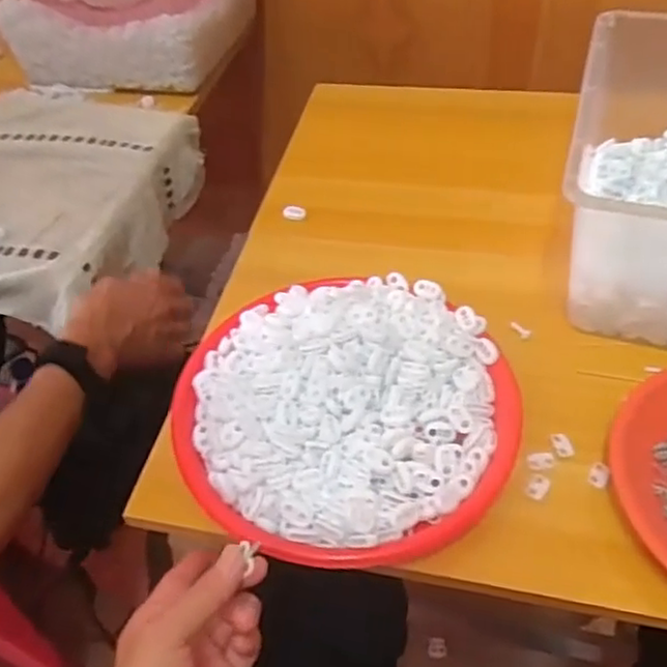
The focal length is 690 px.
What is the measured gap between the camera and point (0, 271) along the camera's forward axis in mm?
626

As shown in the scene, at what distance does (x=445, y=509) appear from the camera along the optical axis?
1.469 feet

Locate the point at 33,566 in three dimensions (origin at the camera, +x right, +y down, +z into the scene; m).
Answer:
(-0.426, 0.329, 0.985)

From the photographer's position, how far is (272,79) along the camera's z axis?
105.1 cm

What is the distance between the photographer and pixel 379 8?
935 millimetres

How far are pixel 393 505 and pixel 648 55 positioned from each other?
18.38 inches

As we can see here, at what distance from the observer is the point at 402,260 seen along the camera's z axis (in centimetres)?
64.6

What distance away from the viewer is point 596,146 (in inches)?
26.03

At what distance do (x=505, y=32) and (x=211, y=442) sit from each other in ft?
2.40

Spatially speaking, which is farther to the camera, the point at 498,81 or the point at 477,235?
the point at 498,81

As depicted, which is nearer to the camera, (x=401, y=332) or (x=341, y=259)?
(x=401, y=332)

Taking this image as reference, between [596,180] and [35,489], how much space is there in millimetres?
521

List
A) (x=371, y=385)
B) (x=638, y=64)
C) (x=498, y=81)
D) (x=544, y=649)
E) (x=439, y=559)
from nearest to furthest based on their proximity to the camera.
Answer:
(x=439, y=559)
(x=371, y=385)
(x=638, y=64)
(x=544, y=649)
(x=498, y=81)

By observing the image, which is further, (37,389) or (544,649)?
(544,649)

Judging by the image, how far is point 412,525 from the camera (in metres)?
0.44

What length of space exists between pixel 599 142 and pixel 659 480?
0.35 m

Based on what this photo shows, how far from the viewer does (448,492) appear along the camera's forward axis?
45.3 cm

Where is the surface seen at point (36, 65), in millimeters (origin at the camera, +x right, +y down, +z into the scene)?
(-366, -330, 821)

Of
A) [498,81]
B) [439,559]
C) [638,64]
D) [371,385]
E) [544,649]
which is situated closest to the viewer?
[439,559]

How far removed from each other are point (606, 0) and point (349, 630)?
798 millimetres

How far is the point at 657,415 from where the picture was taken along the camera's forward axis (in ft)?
1.57

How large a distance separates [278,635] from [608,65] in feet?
1.86

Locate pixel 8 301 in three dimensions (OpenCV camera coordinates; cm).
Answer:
(-30.0, -2.9, 62.6)
